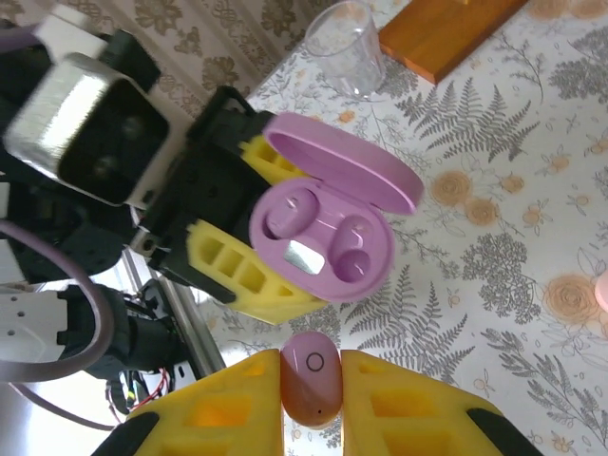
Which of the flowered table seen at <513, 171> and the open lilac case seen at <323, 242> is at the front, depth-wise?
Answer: the open lilac case
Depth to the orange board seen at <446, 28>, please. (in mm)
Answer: approx. 442 mm
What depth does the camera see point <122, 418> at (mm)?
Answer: approx. 476 mm
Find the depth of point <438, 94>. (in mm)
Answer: approx. 435 mm
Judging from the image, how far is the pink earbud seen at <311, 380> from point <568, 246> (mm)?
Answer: approx. 326 mm
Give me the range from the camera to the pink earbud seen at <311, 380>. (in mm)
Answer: approx. 82 mm
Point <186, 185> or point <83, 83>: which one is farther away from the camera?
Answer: point <186, 185>
